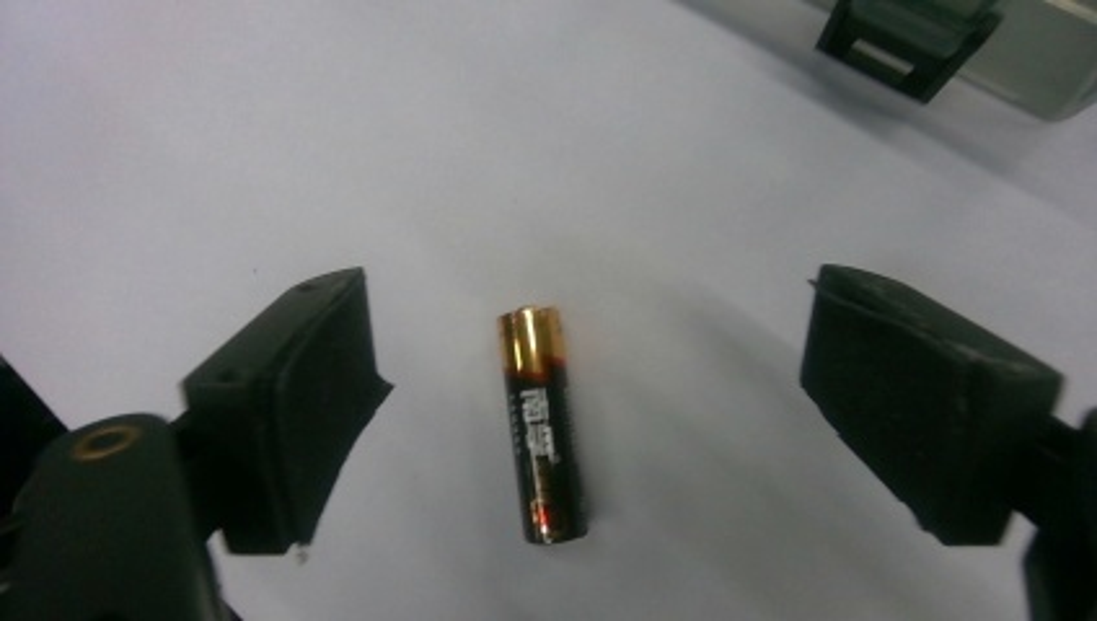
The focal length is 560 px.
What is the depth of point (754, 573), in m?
0.119
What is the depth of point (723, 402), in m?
0.124
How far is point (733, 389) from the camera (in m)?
0.124
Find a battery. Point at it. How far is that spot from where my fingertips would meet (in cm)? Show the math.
Where the fingertips would meet: at (592, 343), depth ≈ 11.2 cm
Battery: at (531, 329), depth ≈ 12.2 cm
Ahead = object depth - fingertip depth = 12.2 - 11.2 = 1.0 cm
Right of the fingertips ≈ -1.2 cm
Down from the fingertips ≈ -0.2 cm
Straight-line distance = √(ahead² + right² + down²) = √(1.0² + (-1.2)² + (-0.2)²) = 1.6 cm
